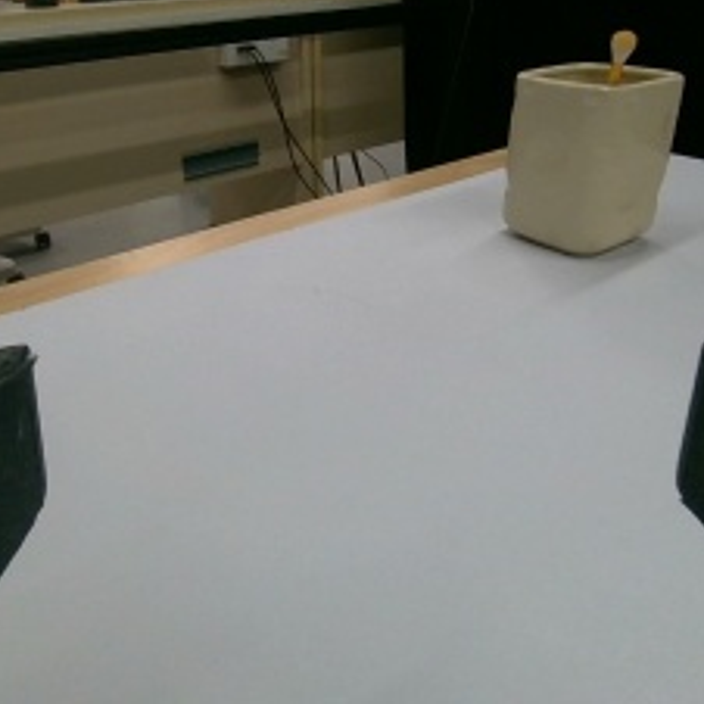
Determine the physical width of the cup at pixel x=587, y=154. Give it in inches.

4.0 in

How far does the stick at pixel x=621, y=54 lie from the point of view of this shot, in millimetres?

372 mm

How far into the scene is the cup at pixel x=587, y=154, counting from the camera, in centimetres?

40.6 cm

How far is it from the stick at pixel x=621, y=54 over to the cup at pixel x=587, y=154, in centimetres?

5.8 cm

